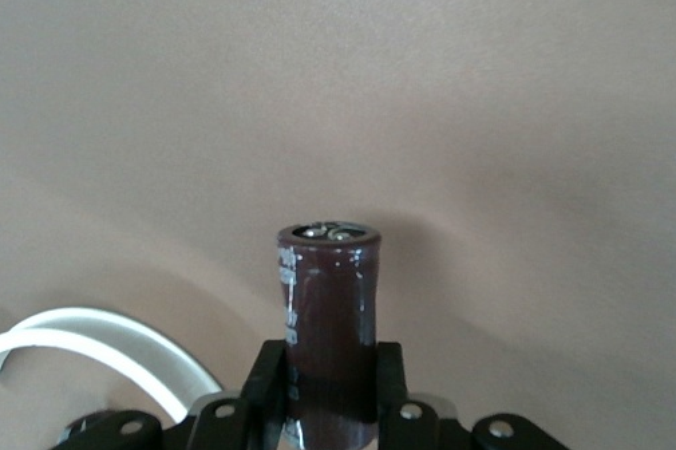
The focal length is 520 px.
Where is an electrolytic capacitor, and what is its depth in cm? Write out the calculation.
Position in the image: (329, 336)
Edge pixels: (285, 339), (376, 339)
Size in pixels = 376 - 285 = 91 px
Physical size ≈ 2.6 cm
Distance = focal length · physical size / size in pixels = 520 · 2.6 / 91 = 14.9 cm
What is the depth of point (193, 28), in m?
0.199
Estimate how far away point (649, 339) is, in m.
0.180
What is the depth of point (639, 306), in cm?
17.9
